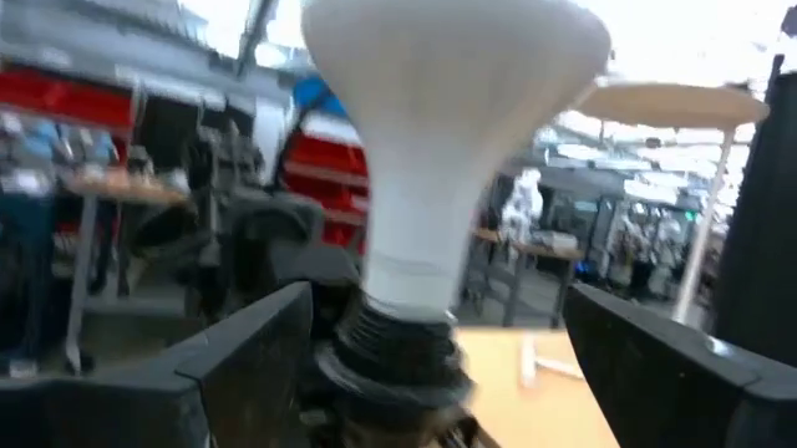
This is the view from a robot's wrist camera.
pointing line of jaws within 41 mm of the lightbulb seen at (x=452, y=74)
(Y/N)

N

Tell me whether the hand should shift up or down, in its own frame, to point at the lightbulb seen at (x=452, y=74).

up

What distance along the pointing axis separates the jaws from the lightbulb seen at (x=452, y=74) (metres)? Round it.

approximately 0.03 m

